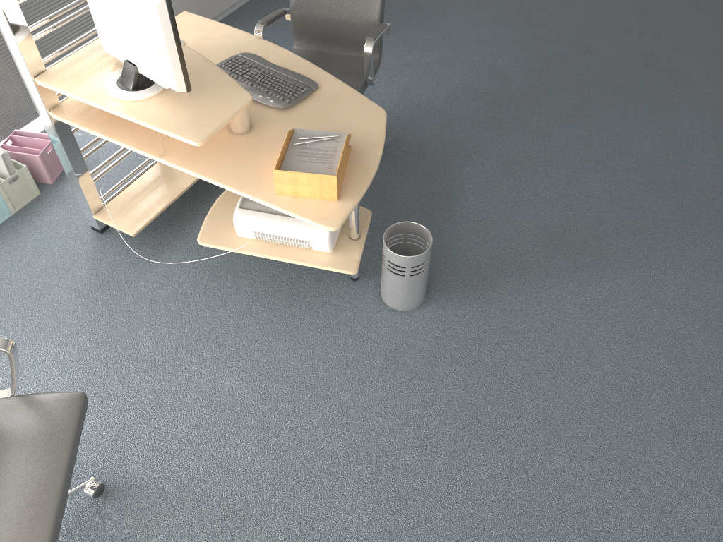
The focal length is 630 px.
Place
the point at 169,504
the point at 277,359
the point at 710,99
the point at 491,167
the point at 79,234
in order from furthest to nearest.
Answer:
1. the point at 710,99
2. the point at 491,167
3. the point at 79,234
4. the point at 277,359
5. the point at 169,504

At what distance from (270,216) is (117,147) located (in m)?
1.50

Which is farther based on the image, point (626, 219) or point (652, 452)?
point (626, 219)

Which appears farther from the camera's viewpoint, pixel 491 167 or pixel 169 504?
pixel 491 167

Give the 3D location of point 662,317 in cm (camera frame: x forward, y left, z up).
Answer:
(283, -136, -21)

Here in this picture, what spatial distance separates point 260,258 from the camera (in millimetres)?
3052

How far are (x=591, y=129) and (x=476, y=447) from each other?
2.22 meters

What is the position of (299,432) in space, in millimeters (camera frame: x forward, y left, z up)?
(2452, 245, -635)

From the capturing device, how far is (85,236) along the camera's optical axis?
10.3 ft

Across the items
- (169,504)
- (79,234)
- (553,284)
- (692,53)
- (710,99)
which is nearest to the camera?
(169,504)

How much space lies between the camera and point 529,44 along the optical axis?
438cm

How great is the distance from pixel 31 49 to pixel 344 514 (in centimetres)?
213

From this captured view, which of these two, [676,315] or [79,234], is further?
[79,234]

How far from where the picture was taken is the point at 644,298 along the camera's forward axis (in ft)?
9.50

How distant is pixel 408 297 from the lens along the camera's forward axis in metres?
2.77

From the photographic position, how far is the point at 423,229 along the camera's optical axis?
269 centimetres

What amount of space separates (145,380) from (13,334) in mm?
674

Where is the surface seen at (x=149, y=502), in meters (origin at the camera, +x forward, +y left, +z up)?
(2.27, 0.77, -0.84)

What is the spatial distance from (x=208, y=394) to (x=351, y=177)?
1062mm

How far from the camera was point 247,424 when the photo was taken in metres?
2.48

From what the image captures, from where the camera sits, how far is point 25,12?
334cm

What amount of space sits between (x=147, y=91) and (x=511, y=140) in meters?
2.12

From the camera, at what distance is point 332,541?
219 cm
